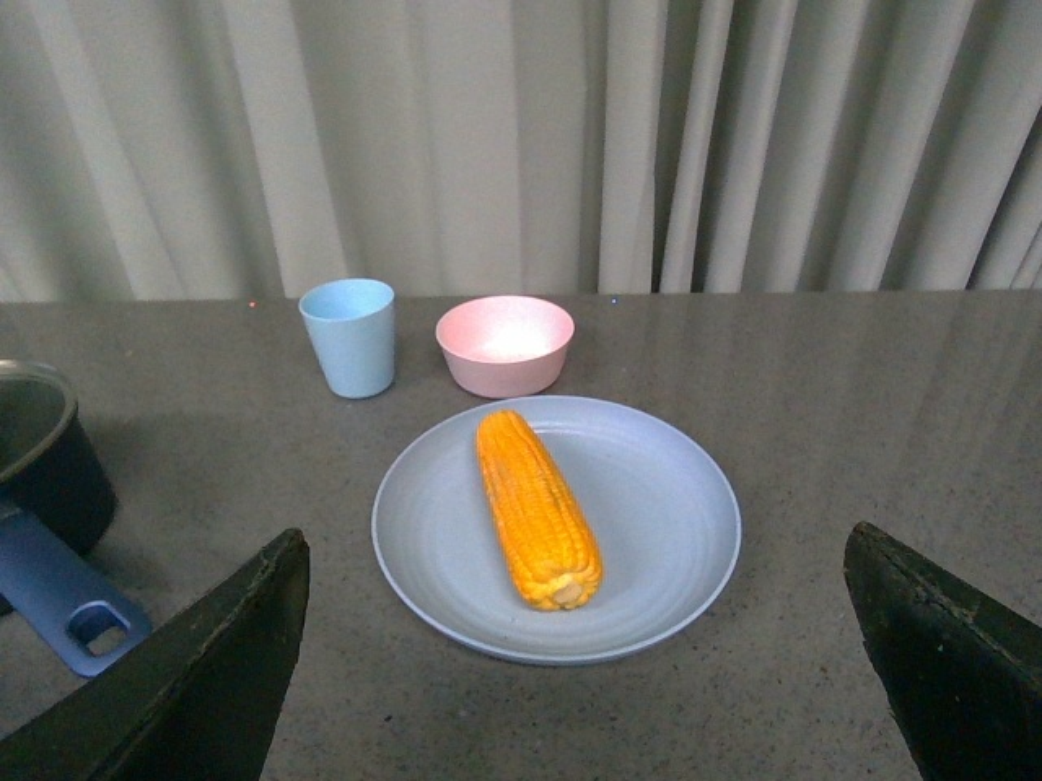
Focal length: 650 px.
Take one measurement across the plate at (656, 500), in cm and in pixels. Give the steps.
Physical size ≈ 22.0 cm
Edges: (372, 530), (739, 530)
Size in pixels = 739 - 372 = 367 px
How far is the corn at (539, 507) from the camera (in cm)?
38.5
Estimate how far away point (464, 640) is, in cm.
32.8
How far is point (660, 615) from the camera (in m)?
0.355
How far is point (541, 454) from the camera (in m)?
0.416
